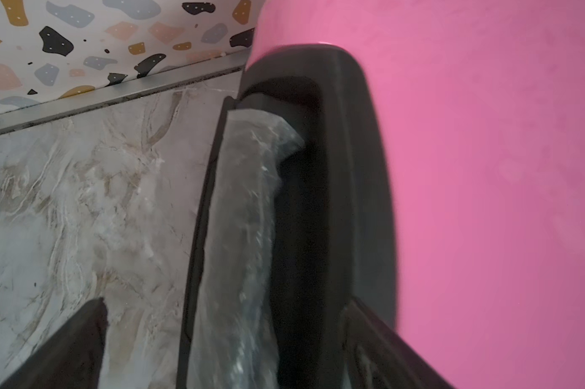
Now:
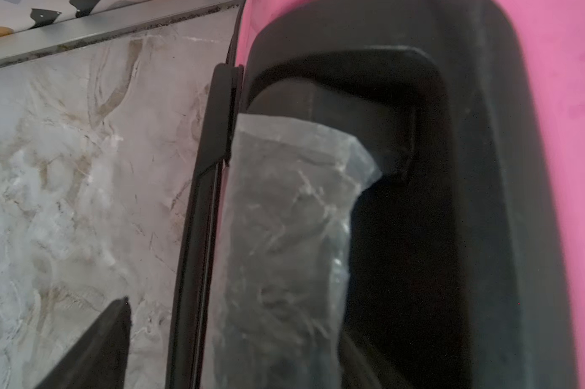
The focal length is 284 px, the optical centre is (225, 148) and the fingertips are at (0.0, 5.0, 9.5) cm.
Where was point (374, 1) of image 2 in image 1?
[293, 59]
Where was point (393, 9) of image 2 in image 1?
[302, 62]
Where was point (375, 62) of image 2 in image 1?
[292, 83]
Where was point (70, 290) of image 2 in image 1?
[118, 274]
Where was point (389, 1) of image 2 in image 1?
[300, 59]
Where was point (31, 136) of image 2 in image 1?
[100, 158]
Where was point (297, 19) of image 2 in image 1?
[260, 63]
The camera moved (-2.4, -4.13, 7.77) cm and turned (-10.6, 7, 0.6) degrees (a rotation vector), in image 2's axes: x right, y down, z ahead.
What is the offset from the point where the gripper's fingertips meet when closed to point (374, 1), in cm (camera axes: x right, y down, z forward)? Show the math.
Match in image 1: (293, 59)
Lens distortion: small
Corrected for the turn = (293, 59) rotated by (10.6, -7, -0.6) degrees = (260, -1)
Disparity in x = 260 − 374 = -114 px
Pixels from centre = 260 − 225 = 35 px
Depth = (focal length × move right − pixels from centre × move ahead) / disparity = (284 × (-2.4) − 35 × 7.77) / (-114) = (-681.6 − 271.95) / (-114) = -953.55 / (-114) = 8.4 cm
Right of the camera ≈ 4.4 cm
Down from the camera ≈ -4.1 cm
Offset = (right, down, depth) − fingertips = (4.4, -4.1, 8.4) − (0.0, 5.0, 9.5) = (4.4, -9.1, -1.1) cm
Is that point where the fingertips would close? no
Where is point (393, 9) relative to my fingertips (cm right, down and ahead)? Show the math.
Match in image 1: (302, 62)
Lens distortion: small
Corrected for the turn = (302, 62) rotated by (10.6, -7, -0.6) degrees = (269, 3)
Disparity in x = 269 − 393 = -124 px
Pixels from centre = 269 − 225 = 44 px
Depth = (focal length × move right − pixels from centre × move ahead) / disparity = (284 × (-2.4) − 44 × 7.77) / (-124) = (-681.6 − 341.88) / (-124) = -1023.48 / (-124) = 8.3 cm
Right of the camera ≈ 4.9 cm
Down from the camera ≈ -3.8 cm
Offset = (right, down, depth) − fingertips = (4.9, -3.8, 8.3) − (0.0, 5.0, 9.5) = (4.9, -8.8, -1.2) cm
Is that point where the fingertips would close? no
